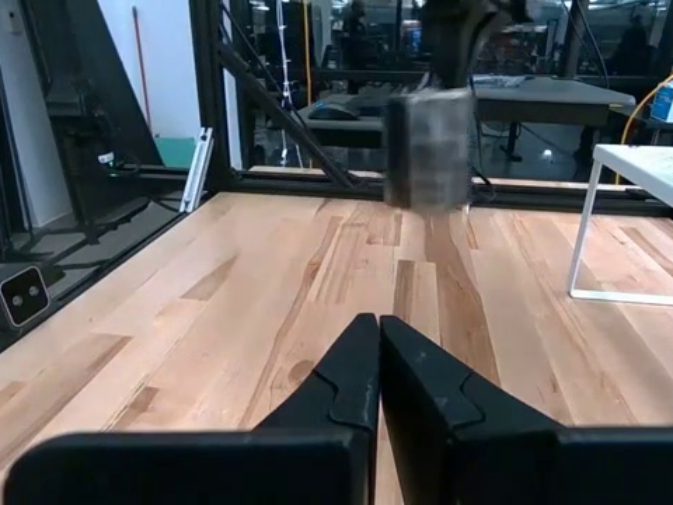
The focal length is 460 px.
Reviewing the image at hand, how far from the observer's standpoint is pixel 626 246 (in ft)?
1.94

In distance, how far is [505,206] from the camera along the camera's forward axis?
73.1 cm

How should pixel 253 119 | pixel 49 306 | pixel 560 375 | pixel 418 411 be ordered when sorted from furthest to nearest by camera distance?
pixel 253 119 > pixel 49 306 > pixel 560 375 > pixel 418 411

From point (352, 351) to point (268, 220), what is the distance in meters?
0.60

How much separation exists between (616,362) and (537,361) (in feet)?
0.21

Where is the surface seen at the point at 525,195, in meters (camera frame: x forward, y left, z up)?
(0.755, -0.314, 0.094)

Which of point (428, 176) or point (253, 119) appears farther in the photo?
point (253, 119)

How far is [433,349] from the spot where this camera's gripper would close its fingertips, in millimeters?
26

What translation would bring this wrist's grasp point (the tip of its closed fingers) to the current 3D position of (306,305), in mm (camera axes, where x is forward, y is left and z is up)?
(343, 41, -33)

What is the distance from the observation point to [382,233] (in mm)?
625

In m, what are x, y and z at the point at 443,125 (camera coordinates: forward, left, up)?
(0.349, -0.082, 0.097)

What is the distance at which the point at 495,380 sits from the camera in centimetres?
35.0

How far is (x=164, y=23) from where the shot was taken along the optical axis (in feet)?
6.98

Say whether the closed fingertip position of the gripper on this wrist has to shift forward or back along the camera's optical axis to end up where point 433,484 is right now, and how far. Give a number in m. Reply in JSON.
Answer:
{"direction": "back", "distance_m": 0.043}

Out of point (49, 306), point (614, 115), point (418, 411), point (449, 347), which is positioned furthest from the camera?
point (614, 115)

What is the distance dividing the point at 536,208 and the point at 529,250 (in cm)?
18.1

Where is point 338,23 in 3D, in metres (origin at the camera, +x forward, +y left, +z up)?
(2.587, -0.013, 1.299)

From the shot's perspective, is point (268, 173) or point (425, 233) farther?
point (268, 173)

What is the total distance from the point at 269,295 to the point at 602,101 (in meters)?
0.90

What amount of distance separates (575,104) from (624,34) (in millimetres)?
1795

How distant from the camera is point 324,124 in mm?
888

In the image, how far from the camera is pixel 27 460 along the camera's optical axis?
0.115ft

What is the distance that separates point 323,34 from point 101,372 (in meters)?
2.63

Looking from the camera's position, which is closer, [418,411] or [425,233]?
[418,411]

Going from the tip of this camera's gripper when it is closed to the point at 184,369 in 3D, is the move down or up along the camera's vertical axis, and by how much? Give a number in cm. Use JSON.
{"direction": "down", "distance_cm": 7.3}

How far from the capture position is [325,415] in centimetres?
6.0

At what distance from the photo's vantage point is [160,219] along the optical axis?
0.68 meters
